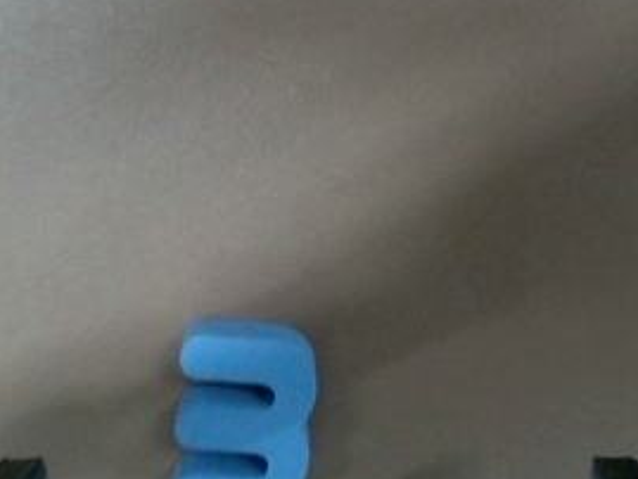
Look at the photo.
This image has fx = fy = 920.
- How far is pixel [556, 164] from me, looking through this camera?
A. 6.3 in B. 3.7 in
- A
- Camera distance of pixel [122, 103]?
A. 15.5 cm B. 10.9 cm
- A
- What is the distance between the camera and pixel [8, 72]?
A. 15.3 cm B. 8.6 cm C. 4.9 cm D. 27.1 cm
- A
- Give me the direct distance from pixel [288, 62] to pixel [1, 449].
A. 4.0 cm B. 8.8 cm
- B
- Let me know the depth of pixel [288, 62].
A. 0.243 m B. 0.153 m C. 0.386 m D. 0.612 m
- B
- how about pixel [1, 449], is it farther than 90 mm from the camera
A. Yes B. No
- A
